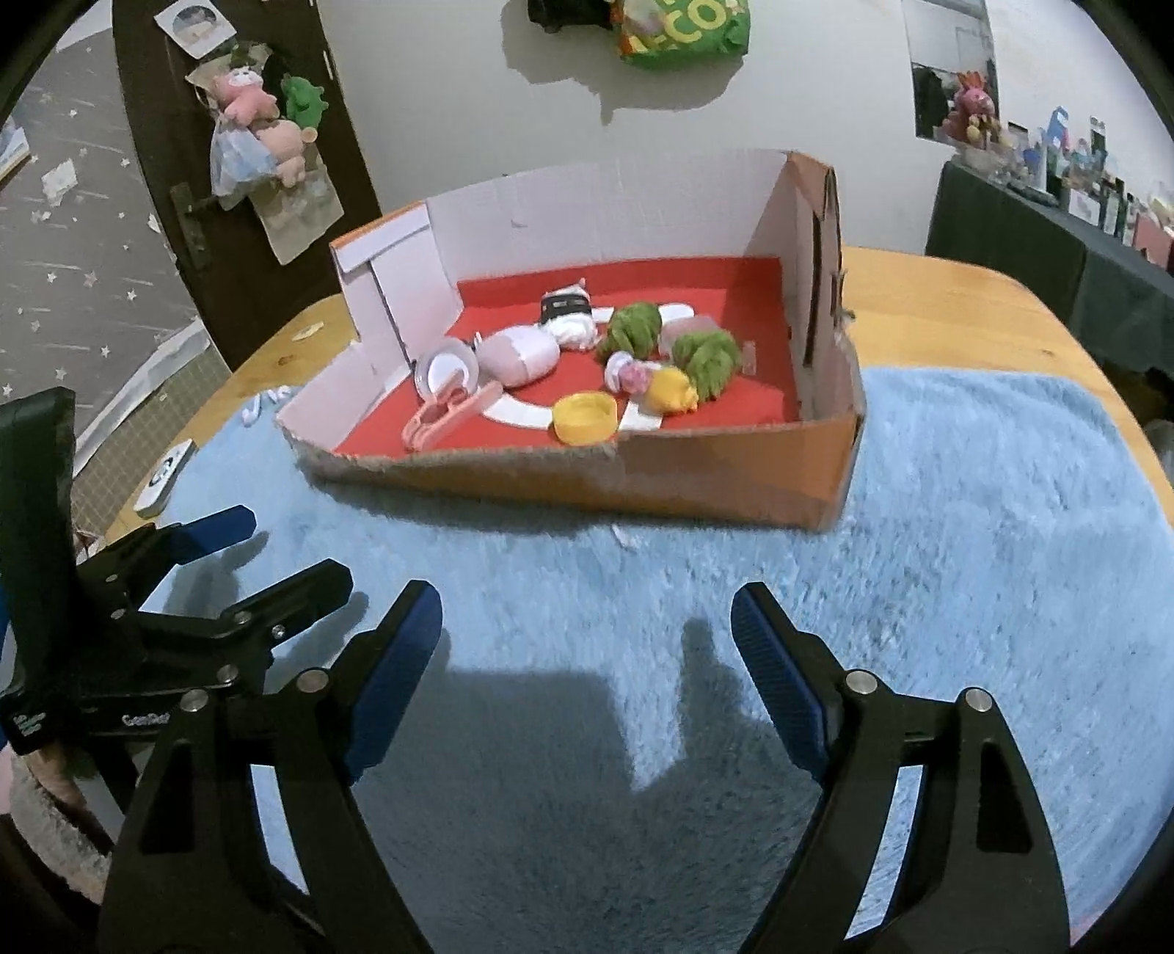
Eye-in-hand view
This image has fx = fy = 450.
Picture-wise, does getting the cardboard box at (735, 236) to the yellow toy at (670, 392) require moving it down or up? down
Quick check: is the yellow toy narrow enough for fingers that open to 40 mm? Yes.
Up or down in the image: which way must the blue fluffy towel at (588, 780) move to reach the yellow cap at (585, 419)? up
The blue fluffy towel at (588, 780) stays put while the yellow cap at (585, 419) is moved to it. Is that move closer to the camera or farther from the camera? closer
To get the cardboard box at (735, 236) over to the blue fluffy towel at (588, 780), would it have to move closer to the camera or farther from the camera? closer
